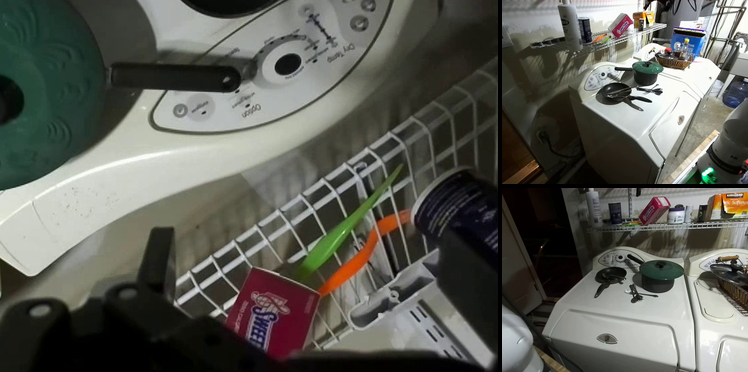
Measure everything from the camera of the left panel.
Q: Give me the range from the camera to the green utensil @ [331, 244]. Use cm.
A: approx. 47.4 cm
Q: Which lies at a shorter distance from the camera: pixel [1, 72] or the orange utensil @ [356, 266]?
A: pixel [1, 72]
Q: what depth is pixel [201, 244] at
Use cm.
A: approx. 87.0 cm
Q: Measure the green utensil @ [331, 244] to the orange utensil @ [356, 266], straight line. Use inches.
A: approx. 2.7 in
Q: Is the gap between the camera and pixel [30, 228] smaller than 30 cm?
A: no
